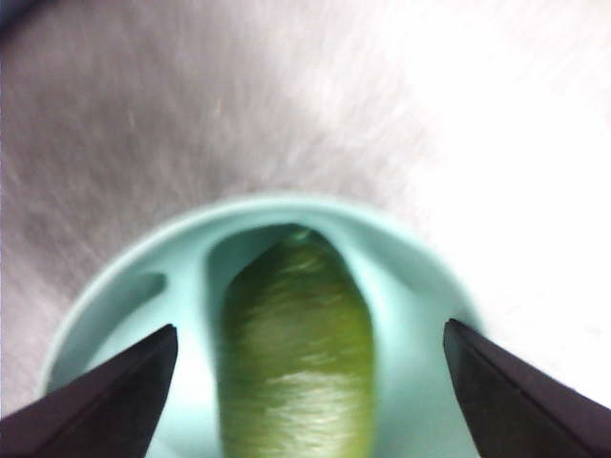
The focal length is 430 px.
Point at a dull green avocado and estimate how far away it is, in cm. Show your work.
Position in the image: (296, 360)
Edge pixels: (221, 343), (372, 343)
Size in the image = 372 − 221 = 151 px
Actual size ≈ 4.8 cm
Distance = focal length × actual size ÷ size in the image = 430 × 4.8 ÷ 151 = 13.7 cm
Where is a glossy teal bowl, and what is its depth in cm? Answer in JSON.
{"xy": [170, 279], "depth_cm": 15.6}
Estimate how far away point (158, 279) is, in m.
0.15
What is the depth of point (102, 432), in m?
0.09
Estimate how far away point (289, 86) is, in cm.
15.3
